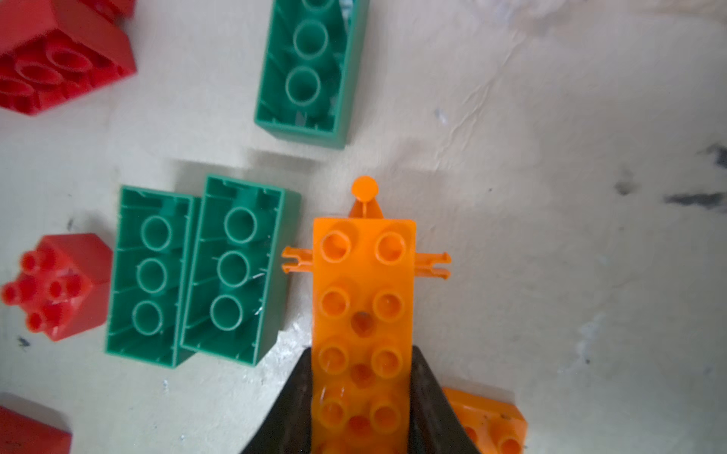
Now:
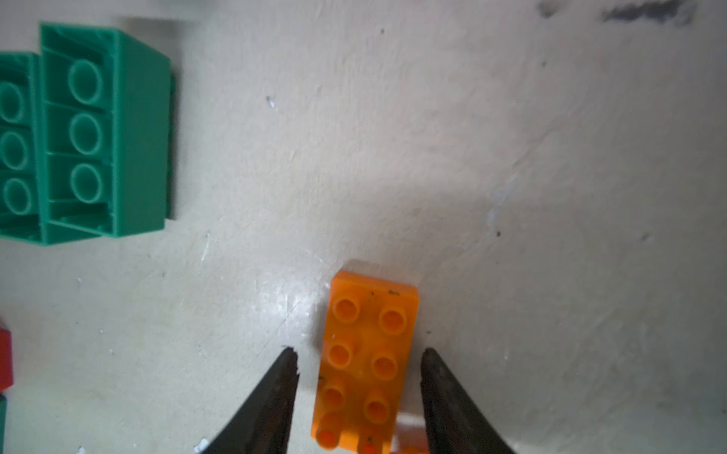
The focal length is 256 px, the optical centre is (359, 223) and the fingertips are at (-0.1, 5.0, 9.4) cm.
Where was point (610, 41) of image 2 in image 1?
[671, 219]
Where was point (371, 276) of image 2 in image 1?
[473, 393]
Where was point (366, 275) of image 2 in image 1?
[468, 392]
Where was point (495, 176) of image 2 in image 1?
[583, 313]
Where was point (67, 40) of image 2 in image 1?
[230, 188]
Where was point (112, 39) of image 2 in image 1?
[278, 196]
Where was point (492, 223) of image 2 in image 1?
[582, 351]
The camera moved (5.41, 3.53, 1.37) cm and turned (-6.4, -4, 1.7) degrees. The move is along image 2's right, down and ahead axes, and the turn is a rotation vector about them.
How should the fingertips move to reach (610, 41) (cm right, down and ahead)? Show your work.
In image 1: (671, 219)
Lens distortion: small, but non-square pixels can throw off triangulation
Depth by eye ~ 7.8 cm
Right of the camera ~ 7.6 cm
Down from the camera ~ -5.2 cm
From the fingertips = (right, down, depth) - fingertips = (7.6, -5.2, 7.8) - (-0.1, 5.0, 9.4) = (7.7, -10.2, -1.6) cm
Between the fingers? no
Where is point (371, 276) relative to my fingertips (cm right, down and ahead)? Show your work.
In image 1: (473, 393)
Lens distortion: small
Corrected for the turn = (473, 393) rotated by (6.4, 4, -1.7) degrees = (491, 356)
Parallax in x = 491 - 371 = 120 px
Pixels from centre = 491 - 359 = 132 px
Depth = (focal length * move right - pixels from centre * move ahead) / parallax = (256 * 5.41 - 132 * 1.37) / 120 = (1384.96 - 180.84) / 120 = 1204.12 / 120 = 10.0 cm
Right of the camera ~ 0.5 cm
Down from the camera ~ 1.9 cm
From the fingertips = (right, down, depth) - fingertips = (0.5, 1.9, 10.0) - (-0.1, 5.0, 9.4) = (0.6, -3.1, 0.6) cm
Between the fingers? no
